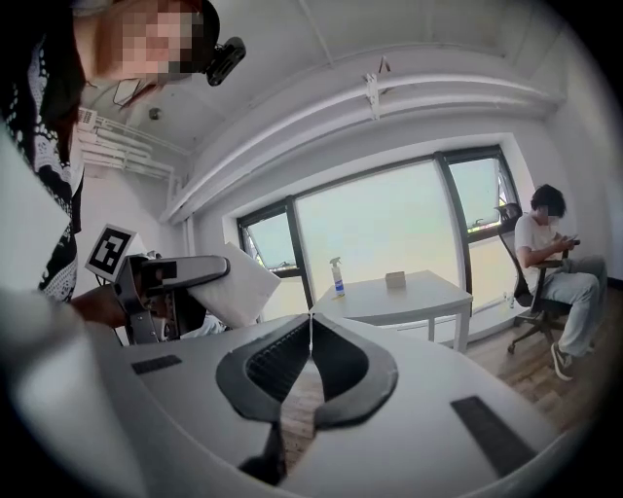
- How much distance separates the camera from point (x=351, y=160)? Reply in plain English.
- The z-distance from the camera to point (x=351, y=160) is 111.6 centimeters.
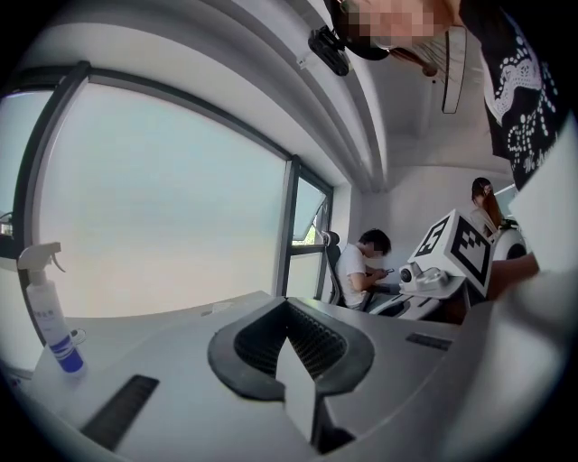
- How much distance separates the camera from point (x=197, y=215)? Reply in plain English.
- The z-distance from the camera to point (x=197, y=215) is 68.5 centimeters.
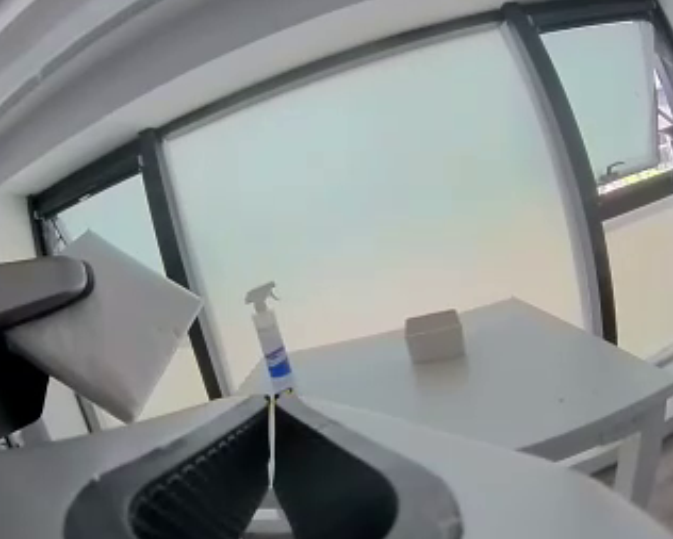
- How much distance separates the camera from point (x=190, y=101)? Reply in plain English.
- The z-distance from the camera to point (x=190, y=101) is 109.8 centimeters.
